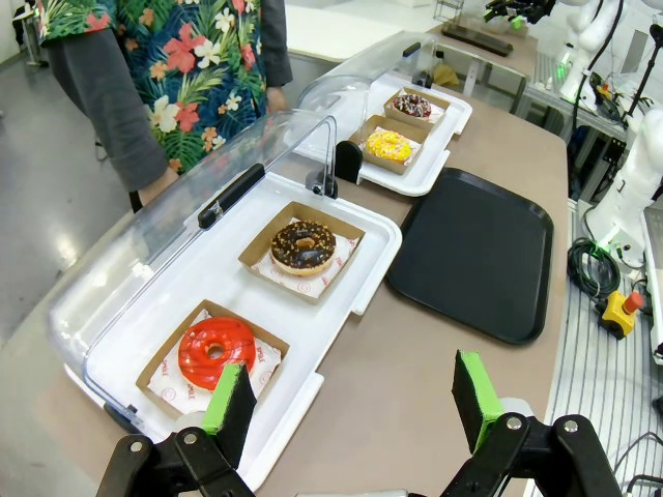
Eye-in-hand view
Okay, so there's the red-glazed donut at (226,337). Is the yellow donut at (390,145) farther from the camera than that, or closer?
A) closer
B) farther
B
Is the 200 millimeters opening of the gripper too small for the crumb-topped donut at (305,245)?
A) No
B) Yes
A
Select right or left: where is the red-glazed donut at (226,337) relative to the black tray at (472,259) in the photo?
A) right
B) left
B
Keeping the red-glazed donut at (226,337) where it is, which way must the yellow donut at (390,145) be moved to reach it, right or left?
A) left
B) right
A
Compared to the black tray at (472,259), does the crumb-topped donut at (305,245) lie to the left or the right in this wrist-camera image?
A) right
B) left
B
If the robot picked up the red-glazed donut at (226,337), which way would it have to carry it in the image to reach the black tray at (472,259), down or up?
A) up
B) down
A
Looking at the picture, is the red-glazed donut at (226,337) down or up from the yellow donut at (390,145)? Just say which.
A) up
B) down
B
